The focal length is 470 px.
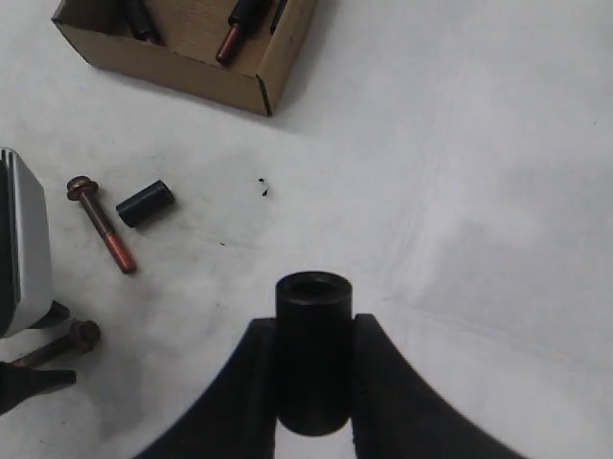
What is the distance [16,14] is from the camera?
37.4 centimetres

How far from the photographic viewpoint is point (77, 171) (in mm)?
333

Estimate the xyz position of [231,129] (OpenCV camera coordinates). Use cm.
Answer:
(-5.6, -5.9, 33.6)

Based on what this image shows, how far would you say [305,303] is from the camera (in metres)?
0.099

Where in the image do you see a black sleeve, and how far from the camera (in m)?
(314, 382), 0.102 m

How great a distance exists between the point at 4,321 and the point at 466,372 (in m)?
0.238

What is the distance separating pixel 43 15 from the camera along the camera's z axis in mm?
372

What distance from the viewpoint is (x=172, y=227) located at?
1.042 ft

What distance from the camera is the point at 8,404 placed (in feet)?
0.702

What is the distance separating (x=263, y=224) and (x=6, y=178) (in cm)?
16.5

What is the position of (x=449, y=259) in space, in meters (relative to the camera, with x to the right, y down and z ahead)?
(0.089, 0.030, 0.302)

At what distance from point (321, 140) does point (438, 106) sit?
0.282 ft

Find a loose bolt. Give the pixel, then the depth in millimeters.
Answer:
[100,224], 311 millimeters

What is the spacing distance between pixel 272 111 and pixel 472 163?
0.143m

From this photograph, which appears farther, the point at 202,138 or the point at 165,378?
the point at 202,138

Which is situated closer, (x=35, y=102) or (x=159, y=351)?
(x=159, y=351)

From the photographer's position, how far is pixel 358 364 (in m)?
0.091

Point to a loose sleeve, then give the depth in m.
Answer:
(147, 203), 0.312 m

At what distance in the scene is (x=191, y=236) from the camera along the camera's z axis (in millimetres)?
315
